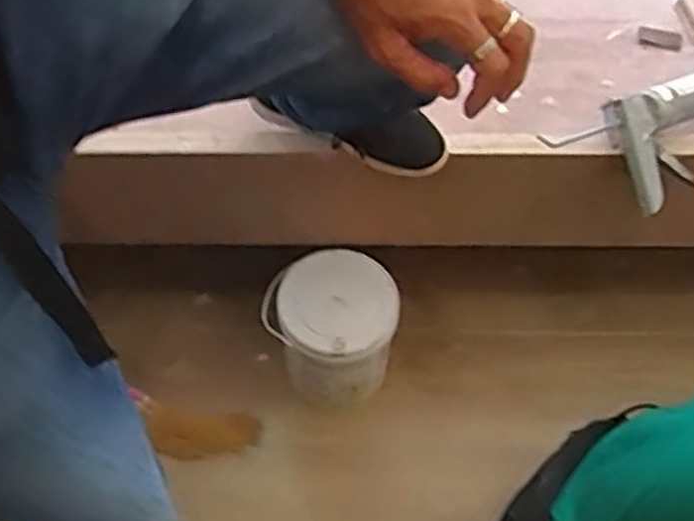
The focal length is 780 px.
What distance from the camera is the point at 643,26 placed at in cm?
122.3

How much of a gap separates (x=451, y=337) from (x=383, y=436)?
9.06 inches

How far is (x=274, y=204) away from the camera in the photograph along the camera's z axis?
1048mm

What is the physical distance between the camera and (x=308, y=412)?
1254 mm

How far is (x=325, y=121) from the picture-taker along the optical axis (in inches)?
35.07

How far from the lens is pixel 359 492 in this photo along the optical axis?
1.18 meters

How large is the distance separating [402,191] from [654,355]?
1.938ft

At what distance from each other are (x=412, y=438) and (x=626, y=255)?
529 mm

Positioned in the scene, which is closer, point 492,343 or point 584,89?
point 584,89

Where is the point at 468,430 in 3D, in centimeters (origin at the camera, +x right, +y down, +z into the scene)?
(19.8, 27.7, 125.2)

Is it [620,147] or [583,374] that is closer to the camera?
[620,147]

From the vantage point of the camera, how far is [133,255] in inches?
57.83

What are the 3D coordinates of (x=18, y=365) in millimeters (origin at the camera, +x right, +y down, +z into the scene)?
(-218, 70, 507)

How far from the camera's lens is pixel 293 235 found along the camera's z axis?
1082 mm

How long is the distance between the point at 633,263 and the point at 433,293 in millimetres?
359

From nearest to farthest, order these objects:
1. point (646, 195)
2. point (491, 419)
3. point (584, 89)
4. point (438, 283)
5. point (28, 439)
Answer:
point (28, 439)
point (646, 195)
point (584, 89)
point (491, 419)
point (438, 283)

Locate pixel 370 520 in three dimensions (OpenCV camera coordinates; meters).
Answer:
(0.035, 0.395, 1.149)

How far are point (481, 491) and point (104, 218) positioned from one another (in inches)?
26.87

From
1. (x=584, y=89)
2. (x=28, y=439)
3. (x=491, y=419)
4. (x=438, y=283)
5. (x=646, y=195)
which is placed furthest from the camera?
(x=438, y=283)

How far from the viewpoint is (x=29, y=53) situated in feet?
1.60

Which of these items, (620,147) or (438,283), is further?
(438,283)

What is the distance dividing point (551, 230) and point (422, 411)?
0.37 m

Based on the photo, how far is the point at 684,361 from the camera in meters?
1.31
